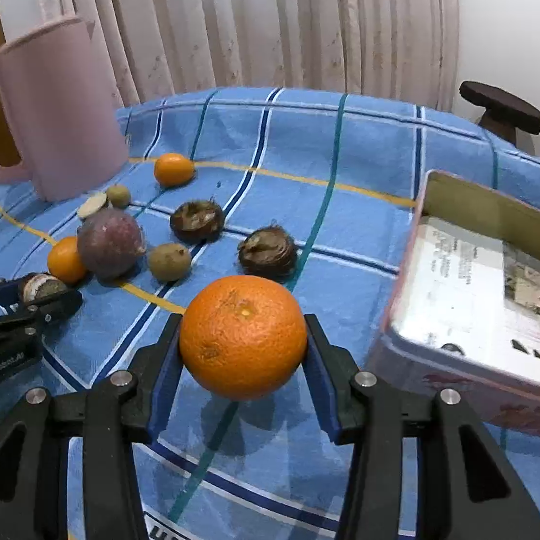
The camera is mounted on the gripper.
Distance, the big orange at 243,336 to the open tin box at 455,362? Tell me briefly.
Roughly 88 millimetres.
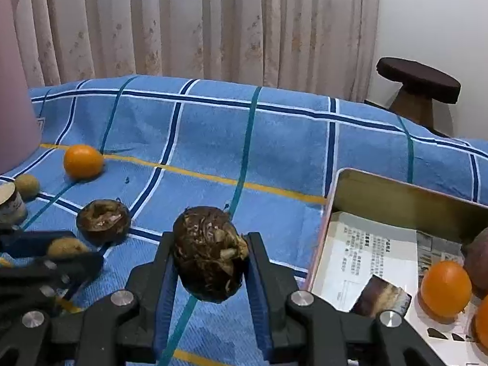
Distance, the dark stool at 418,78 to the open tin at 351,180? Tell me briefly.
Roughly 1717 millimetres.
